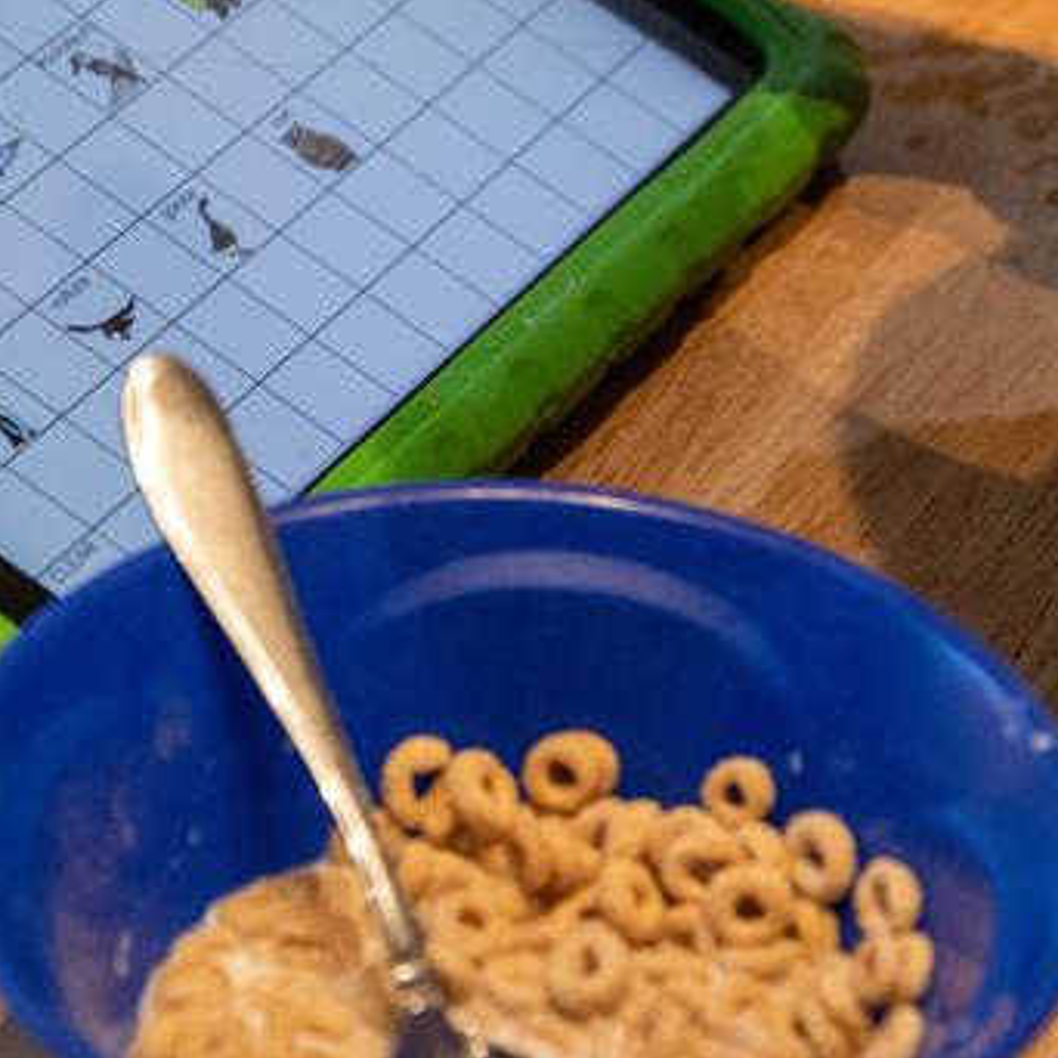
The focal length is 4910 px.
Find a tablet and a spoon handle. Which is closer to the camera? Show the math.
Tablet: pixel (57, 112), depth: about 81.6 cm
Spoon handle: pixel (264, 620), depth: about 69.9 cm
Depths: 69.9 < 81.6
Closer to the camera: spoon handle
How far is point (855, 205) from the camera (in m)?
0.87
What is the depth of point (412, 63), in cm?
84.0
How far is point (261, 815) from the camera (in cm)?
71.4
